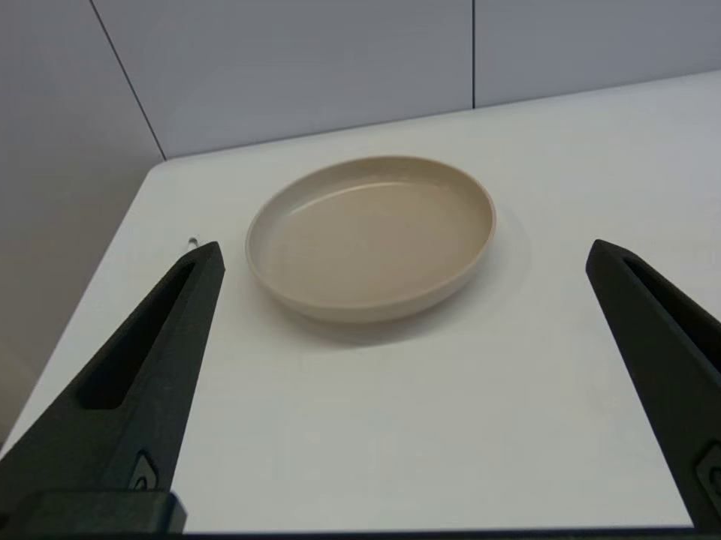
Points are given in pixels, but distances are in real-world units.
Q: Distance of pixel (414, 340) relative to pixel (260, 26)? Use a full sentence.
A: The distance of pixel (260, 26) from pixel (414, 340) is about 40.2 centimetres.
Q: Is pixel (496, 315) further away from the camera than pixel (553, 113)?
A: no
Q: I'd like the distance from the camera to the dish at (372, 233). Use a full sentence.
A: The distance between the lens and the dish at (372, 233) is 44.4 centimetres.
